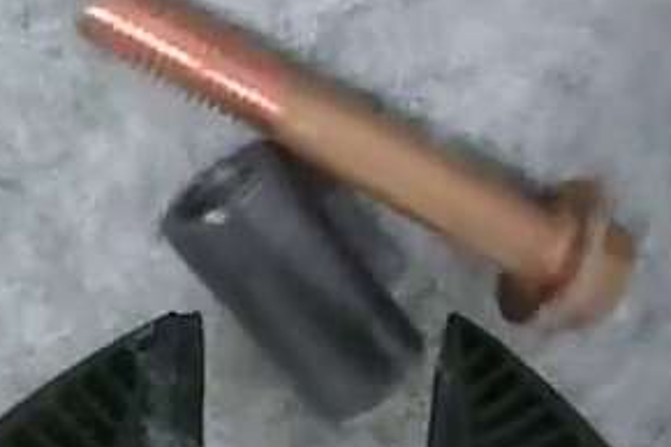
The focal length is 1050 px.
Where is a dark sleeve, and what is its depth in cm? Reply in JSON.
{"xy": [295, 281], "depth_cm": 12.9}
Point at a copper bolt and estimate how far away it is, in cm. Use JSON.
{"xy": [355, 142], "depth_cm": 13.2}
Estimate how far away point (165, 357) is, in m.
0.114
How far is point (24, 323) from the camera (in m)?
0.141
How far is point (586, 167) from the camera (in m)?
0.144
